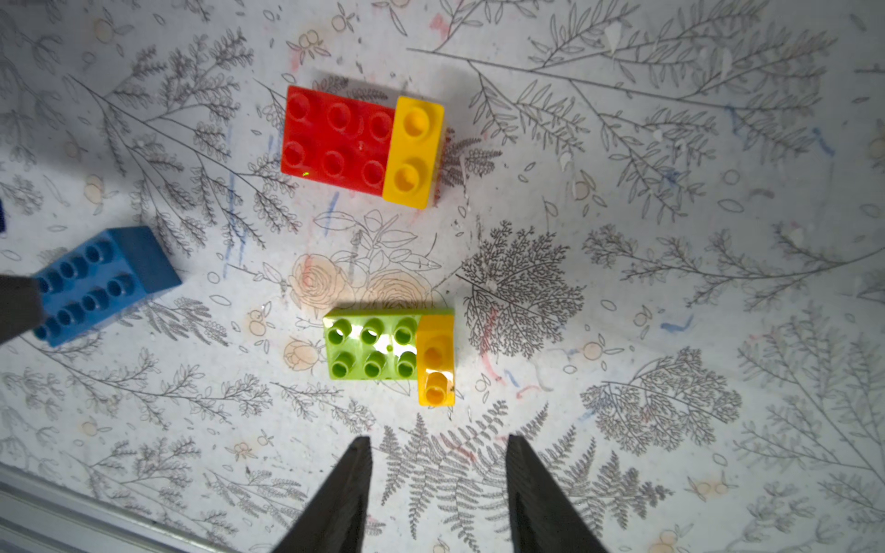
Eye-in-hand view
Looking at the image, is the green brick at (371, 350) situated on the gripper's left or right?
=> left
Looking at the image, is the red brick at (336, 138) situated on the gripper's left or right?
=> left
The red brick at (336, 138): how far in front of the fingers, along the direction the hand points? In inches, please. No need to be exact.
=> 3
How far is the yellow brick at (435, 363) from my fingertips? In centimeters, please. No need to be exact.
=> 4
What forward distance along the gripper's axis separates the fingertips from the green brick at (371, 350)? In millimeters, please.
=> 57
